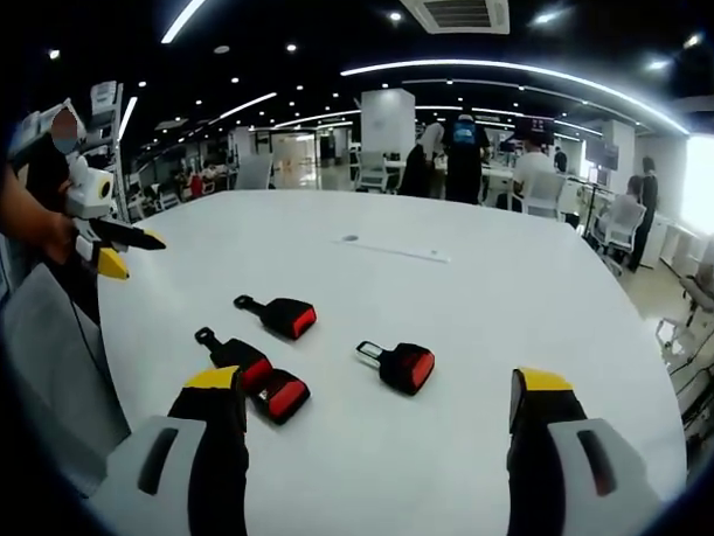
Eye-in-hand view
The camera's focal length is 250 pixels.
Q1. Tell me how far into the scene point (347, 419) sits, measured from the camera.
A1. about 8.4 inches

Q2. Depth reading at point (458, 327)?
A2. about 12.8 inches

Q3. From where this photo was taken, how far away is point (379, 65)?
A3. about 151.1 inches

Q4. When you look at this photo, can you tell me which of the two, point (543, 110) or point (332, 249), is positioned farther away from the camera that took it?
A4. point (543, 110)

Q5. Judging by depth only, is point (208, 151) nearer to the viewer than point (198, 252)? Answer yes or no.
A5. no

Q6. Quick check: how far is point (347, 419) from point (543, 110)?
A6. about 293.6 inches

